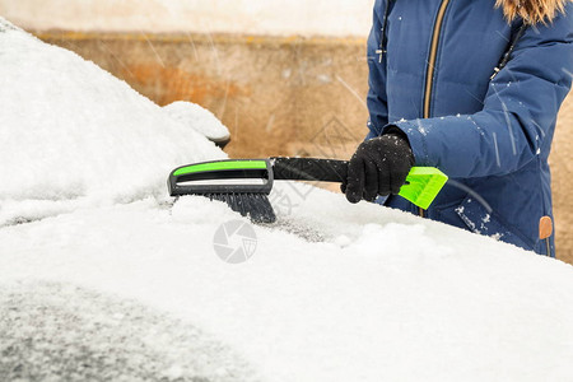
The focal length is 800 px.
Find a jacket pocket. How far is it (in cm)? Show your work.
Location: (490, 224)
Opposite edges: (459, 206), (532, 248)
Apparent span = sqrt((532 - 459)**2 + (248 - 206)**2) = 84 px
Actual span ~ 16.4 cm
Distance from the camera = focal length * actual span / apparent span = 800 * 16.4 / 84 = 156.2 cm
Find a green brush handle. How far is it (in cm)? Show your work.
Location: (338, 173)
Opposite edges: (271, 164), (442, 187)
Apparent span = sqrt((442 - 271)**2 + (187 - 164)**2) = 173 px
Actual span ~ 27.9 cm
Distance from the camera = focal length * actual span / apparent span = 800 * 27.9 / 173 = 129.0 cm
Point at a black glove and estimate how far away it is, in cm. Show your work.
Location: (378, 167)
Opposite edges: (348, 199), (406, 139)
Apparent span = sqrt((406 - 348)**2 + (199 - 139)**2) = 83 px
Actual span ~ 13.2 cm
Distance from the camera = focal length * actual span / apparent span = 800 * 13.2 / 83 = 127.2 cm
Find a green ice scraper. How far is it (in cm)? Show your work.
Location: (262, 175)
Opposite edges: (168, 182), (446, 180)
Apparent span = sqrt((446 - 168)**2 + (182 - 180)**2) = 278 px
Actual span ~ 45.9 cm
Distance from the camera = focal length * actual span / apparent span = 800 * 45.9 / 278 = 132.1 cm
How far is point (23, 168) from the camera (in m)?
1.322
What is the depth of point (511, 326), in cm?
102.1
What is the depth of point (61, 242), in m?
1.154
